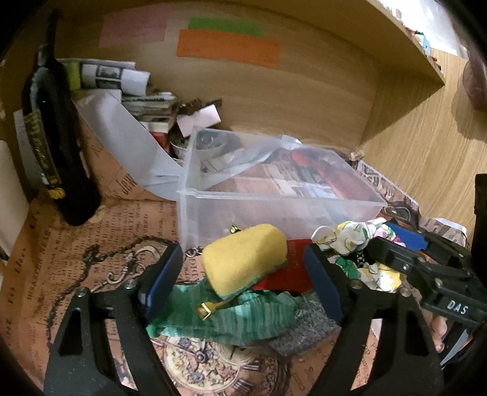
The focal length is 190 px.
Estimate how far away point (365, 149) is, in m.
0.455
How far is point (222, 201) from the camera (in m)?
0.147
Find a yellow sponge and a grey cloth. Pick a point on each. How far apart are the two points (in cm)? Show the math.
Yellow sponge: pixel (244, 254), depth ≈ 11.6 cm
Grey cloth: pixel (304, 332), depth ≈ 10.4 cm
Difference across the image ≈ 7.5 cm
Depth difference = 11.6 - 10.4 = 1.2 cm
Distance = √(difference across the image² + depth difference²) = √(7.5² + 1.2²) = 7.6 cm
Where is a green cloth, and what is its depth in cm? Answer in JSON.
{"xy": [240, 316], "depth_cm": 9.6}
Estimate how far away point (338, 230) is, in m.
0.145
